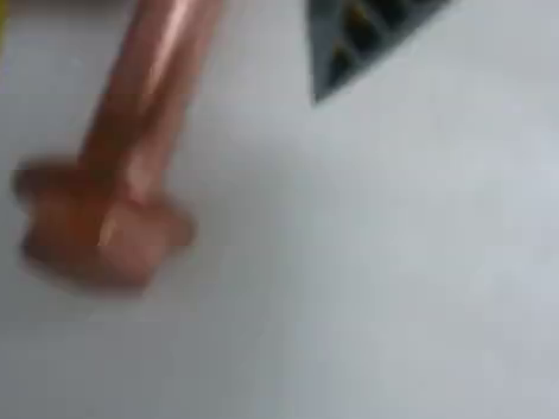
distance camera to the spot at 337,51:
9.0 cm
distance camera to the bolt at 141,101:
10.3 cm
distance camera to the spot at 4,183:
12.8 cm
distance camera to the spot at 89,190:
10.1 cm
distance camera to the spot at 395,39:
8.1 cm
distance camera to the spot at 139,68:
10.3 cm
